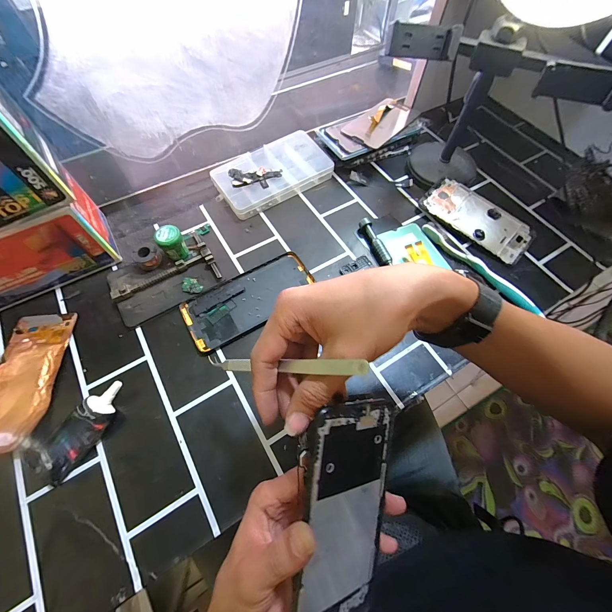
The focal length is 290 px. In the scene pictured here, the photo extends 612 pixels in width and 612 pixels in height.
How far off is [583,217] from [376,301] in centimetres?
44.7

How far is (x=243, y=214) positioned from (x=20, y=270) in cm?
26.9

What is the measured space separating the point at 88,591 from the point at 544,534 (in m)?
1.230

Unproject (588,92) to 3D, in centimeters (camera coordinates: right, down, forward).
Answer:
(28.9, -21.8, 29.4)

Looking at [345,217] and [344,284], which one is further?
[345,217]

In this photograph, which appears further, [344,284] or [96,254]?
[96,254]

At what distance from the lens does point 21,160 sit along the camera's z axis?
0.254 meters

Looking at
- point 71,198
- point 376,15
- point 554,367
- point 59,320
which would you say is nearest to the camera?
point 554,367

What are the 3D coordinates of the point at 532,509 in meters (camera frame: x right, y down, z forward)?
(0.726, 0.652, 0.920)

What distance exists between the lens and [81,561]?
243 millimetres

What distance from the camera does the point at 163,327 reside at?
0.344 metres

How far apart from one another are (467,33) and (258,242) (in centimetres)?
38.9

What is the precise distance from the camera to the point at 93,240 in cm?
34.3

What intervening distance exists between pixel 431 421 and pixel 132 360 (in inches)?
20.42

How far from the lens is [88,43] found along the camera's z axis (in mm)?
293

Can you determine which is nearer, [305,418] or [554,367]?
[305,418]

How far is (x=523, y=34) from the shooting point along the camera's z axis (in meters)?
0.307

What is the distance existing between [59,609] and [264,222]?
43.5cm

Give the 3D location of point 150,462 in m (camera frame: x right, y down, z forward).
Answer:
(-0.153, 0.154, 0.283)

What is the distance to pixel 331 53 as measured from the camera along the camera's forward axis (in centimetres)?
41.1

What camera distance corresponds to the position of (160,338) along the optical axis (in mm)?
338

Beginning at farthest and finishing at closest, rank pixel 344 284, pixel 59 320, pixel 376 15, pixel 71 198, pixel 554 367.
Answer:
1. pixel 376 15
2. pixel 59 320
3. pixel 71 198
4. pixel 554 367
5. pixel 344 284

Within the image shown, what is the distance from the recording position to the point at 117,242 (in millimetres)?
405
